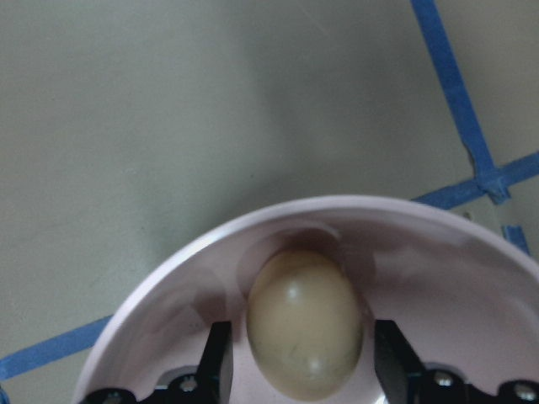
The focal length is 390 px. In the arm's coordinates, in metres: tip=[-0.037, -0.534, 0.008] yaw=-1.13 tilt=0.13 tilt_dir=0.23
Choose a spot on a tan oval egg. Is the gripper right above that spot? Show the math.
Tan oval egg: pixel (304, 327)
Going straight down, the gripper lands at: (302, 343)
Offset right in the image ≈ -0.002 m
Offset up in the image ≈ 0.013 m
Image right, in the arm's axes = (cos(yaw), sin(yaw)) = (cos(-1.13), sin(-1.13)) = (0.427, -0.904)
Image up, in the arm's axes = (-sin(yaw), cos(yaw)) = (0.904, 0.427)
Move = offset right × image right + offset up × image up = -0.002 × (0.427, -0.904) + 0.013 × (0.904, 0.427) = (0.011, 0.007) m
Goal = tip + move = (-0.037, -0.534) + (0.011, 0.007) = (-0.026, -0.527) m
Distance to move = √(0.011² + 0.007²) = 0.013 m
Lined up (within 0.02 m)? 0.013 < 0.02, so yes
